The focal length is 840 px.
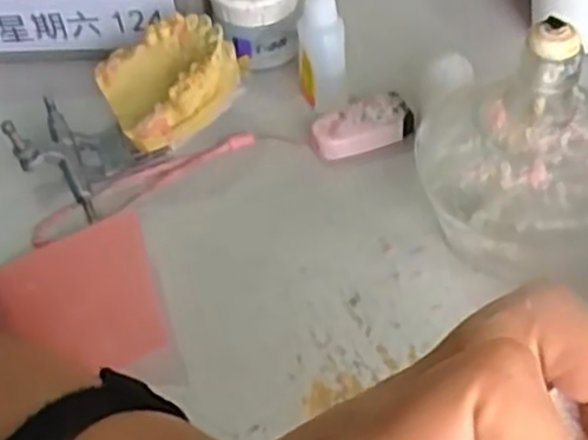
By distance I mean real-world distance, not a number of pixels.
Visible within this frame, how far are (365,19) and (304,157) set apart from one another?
12.9 centimetres

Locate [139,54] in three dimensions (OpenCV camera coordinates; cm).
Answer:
(-7.7, -8.3, 41.8)

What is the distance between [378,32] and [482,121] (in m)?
0.171

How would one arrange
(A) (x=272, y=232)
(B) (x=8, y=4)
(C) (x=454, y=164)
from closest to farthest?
(C) (x=454, y=164) < (A) (x=272, y=232) < (B) (x=8, y=4)

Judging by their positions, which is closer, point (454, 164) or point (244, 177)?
point (454, 164)

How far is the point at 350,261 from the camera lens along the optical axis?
0.373 meters

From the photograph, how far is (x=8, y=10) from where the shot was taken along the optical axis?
446mm

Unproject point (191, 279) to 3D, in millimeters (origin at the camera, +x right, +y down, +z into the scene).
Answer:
(-46, 26, 373)

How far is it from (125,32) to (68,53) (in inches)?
1.45

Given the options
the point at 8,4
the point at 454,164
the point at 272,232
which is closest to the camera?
the point at 454,164

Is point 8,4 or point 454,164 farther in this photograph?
point 8,4

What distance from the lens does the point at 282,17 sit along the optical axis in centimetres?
44.6

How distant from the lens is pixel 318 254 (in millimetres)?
377

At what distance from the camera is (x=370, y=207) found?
15.59 inches

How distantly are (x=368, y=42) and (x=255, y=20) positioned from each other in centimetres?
7.6

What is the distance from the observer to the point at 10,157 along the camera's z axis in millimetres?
424

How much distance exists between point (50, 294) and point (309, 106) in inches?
6.76

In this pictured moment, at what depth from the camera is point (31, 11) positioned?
1.468ft

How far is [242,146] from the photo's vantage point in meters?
0.424

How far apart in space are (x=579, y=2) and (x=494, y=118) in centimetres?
15.0

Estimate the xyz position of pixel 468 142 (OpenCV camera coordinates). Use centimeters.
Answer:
(7.0, -3.1, 33.6)

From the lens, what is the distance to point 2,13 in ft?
1.469
